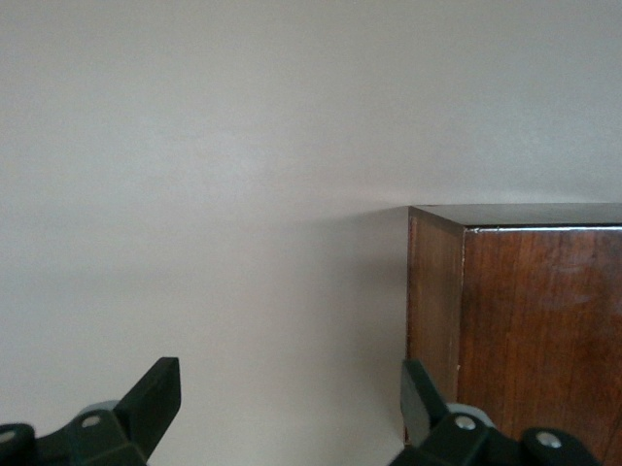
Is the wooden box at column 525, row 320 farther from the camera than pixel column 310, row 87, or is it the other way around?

pixel column 310, row 87

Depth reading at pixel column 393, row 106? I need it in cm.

47.6 cm

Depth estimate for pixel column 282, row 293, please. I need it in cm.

52.1 cm

